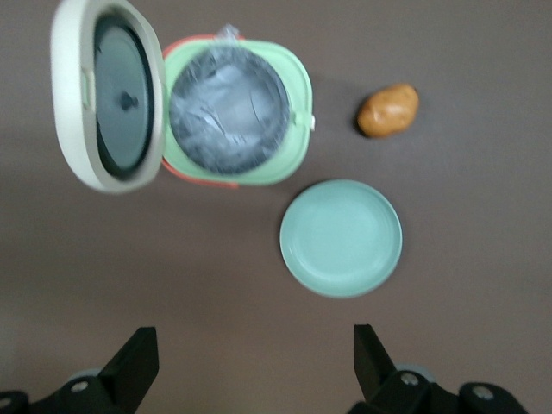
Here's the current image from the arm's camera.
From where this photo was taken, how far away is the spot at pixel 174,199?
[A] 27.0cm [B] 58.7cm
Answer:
[B]
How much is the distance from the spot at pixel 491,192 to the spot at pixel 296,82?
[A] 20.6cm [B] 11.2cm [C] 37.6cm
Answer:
[C]
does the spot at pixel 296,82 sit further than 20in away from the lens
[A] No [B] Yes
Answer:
[A]
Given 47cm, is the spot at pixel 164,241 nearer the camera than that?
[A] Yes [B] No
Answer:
[B]
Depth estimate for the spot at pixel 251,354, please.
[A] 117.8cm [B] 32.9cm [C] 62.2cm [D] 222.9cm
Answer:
[C]
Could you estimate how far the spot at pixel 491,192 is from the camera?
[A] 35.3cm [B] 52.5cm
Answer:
[B]
